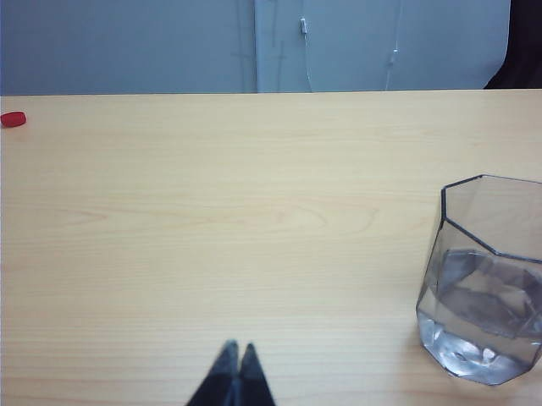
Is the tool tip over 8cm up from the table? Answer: yes
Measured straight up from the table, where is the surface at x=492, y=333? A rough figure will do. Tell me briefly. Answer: It's 5cm up.
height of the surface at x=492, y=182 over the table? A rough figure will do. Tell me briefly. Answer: It's 10cm up.
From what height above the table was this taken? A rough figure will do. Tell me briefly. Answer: The camera is at 21cm.
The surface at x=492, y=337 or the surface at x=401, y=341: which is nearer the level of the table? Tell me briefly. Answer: It's the surface at x=401, y=341.
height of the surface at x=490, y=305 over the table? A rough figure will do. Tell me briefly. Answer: Its height is 7cm.
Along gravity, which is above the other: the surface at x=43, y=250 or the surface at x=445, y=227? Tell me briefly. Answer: The surface at x=445, y=227 is higher.
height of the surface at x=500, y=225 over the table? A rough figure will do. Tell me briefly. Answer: Its height is 7cm.
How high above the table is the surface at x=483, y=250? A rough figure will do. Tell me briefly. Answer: It's 10cm up.
